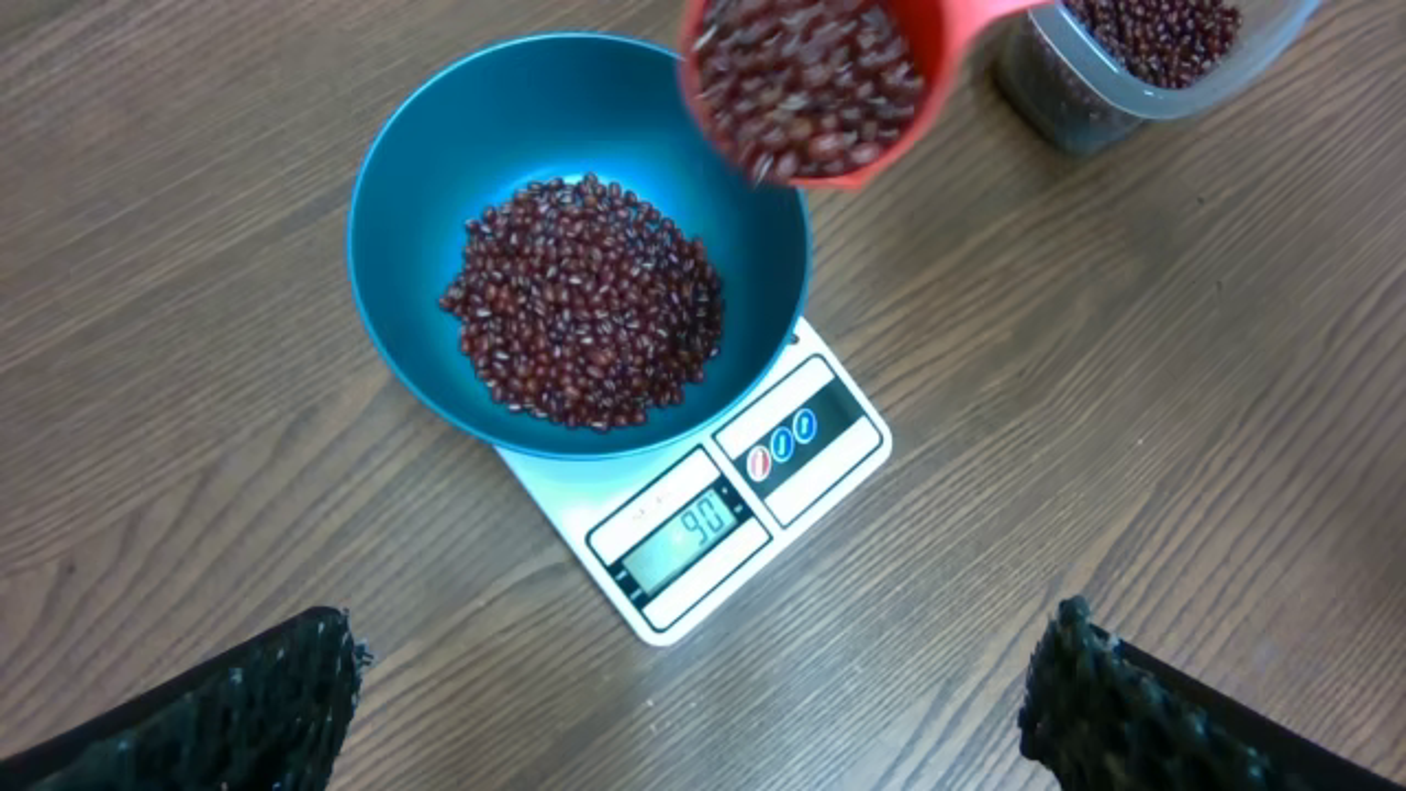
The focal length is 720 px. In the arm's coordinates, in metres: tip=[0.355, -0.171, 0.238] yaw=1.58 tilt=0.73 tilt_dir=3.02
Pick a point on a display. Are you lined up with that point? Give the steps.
Display: at (675, 546)
Spot straight below the gripper: (644, 608)
Error right in the picture: about 0.013 m
Error up in the picture: about 0.027 m
Picture right, in the arm's axes = (cos(yaw), sin(yaw)) = (cos(1.58), sin(1.58)) = (-0.009, 1.000)
Picture up, in the arm's axes = (-sin(yaw), cos(yaw)) = (-1.000, -0.009)
Move = error right * picture right + error up * picture up = 0.013 * (-0.009, 1.000) + 0.027 * (-1.000, -0.009) = (-0.027, 0.013) m
Goal = tip + move = (0.355, -0.171) + (-0.027, 0.013) = (0.328, -0.158) m
Distance to move = sqrt((-0.027)^2 + 0.013^2) = 0.030 m
Lined up (within 0.02 m)? 0.030 >= 0.02, so no
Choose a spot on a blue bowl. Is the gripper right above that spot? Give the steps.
Blue bowl: at (559, 106)
Spot straight below the gripper: (644, 608)
Error right in the picture: about -0.045 m
Error up in the picture: about 0.205 m
Picture right, in the arm's axes = (cos(yaw), sin(yaw)) = (cos(1.58), sin(1.58)) = (-0.009, 1.000)
Picture up, in the arm's axes = (-sin(yaw), cos(yaw)) = (-1.000, -0.009)
Move = error right * picture right + error up * picture up = -0.045 * (-0.009, 1.000) + 0.205 * (-1.000, -0.009) = (-0.205, -0.047) m
Goal = tip + move = (0.355, -0.171) + (-0.205, -0.047) = (0.150, -0.218) m
Distance to move = sqrt((-0.205)^2 + (-0.047)^2) = 0.210 m
Lined up (within 0.02 m)? 0.210 >= 0.02, so no
